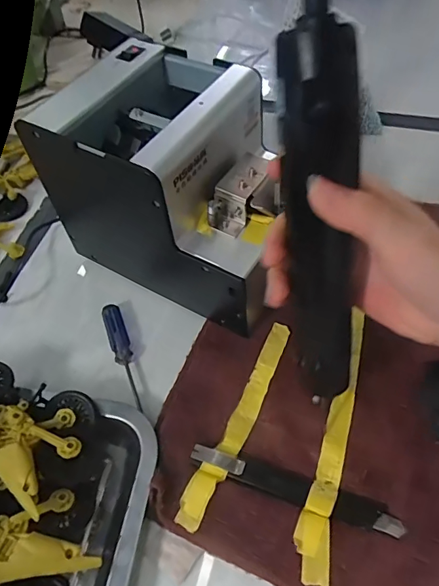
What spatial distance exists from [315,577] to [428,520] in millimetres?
76

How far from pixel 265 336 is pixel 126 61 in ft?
0.758

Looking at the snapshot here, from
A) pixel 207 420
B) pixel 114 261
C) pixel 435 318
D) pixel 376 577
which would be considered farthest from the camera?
pixel 114 261

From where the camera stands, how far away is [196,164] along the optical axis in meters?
0.294

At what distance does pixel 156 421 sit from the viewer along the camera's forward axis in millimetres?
329

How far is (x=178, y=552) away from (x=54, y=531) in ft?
0.251

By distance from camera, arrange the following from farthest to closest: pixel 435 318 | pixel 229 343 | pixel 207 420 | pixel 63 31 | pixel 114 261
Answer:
pixel 63 31 > pixel 114 261 > pixel 229 343 > pixel 207 420 > pixel 435 318

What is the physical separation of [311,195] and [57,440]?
21.7cm

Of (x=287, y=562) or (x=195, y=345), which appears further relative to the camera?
(x=195, y=345)

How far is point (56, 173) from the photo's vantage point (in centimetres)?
33.0

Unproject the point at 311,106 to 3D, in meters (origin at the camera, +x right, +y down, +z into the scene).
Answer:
(0.040, -0.082, 0.199)

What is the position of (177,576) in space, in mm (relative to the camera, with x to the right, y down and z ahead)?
(-25, 172, 275)

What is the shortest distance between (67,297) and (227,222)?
0.168 m

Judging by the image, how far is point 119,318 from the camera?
0.372 metres

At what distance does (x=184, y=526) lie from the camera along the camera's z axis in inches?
11.16

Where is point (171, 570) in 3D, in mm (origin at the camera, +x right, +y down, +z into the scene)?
(-29, 169, 277)

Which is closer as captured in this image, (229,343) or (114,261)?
(229,343)

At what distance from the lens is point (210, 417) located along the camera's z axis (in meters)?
0.325

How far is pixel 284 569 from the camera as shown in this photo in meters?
0.268

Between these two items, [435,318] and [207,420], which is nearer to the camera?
[435,318]

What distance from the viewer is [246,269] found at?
29.9 centimetres

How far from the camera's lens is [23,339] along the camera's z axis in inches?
14.90

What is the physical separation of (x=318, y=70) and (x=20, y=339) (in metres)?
0.310
